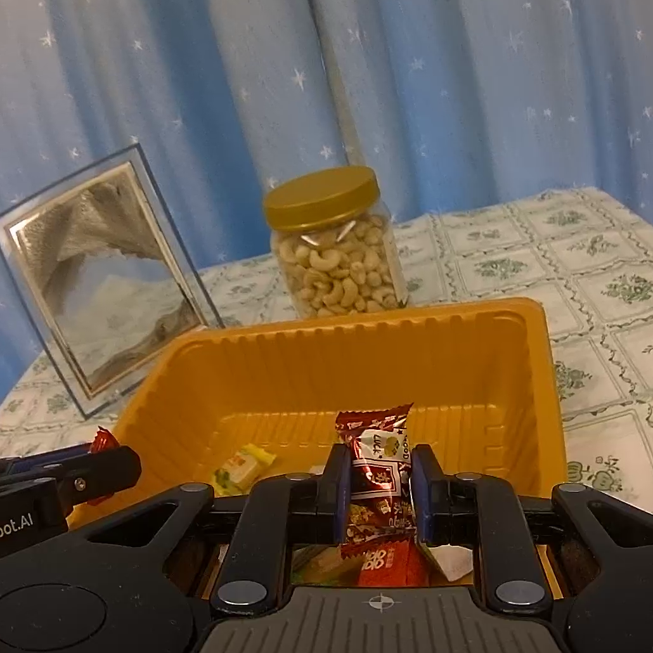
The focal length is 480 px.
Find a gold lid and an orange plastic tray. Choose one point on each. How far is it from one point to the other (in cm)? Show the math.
Gold lid: pixel (319, 200), depth ≈ 33.4 cm
Orange plastic tray: pixel (475, 368), depth ≈ 29.9 cm
Gap across the image ≈ 15.9 cm
Depth gap = 33.4 - 29.9 = 3.5 cm
Distance = √(gap across the image² + depth gap²) = √(15.9² + 3.5²) = 16.3 cm
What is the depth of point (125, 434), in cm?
27.8
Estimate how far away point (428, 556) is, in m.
0.215
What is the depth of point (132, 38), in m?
0.503
